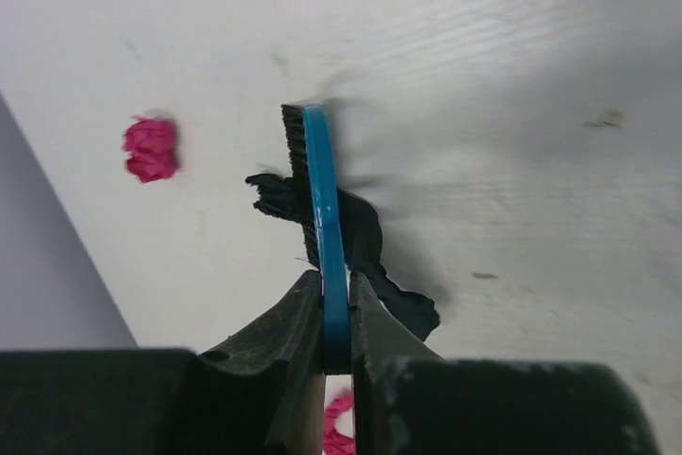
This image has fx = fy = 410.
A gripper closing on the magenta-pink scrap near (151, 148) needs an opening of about 3.3 cm.
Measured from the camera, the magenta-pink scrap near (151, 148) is 26.8 cm away.
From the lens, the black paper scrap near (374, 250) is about 22.6 cm away.
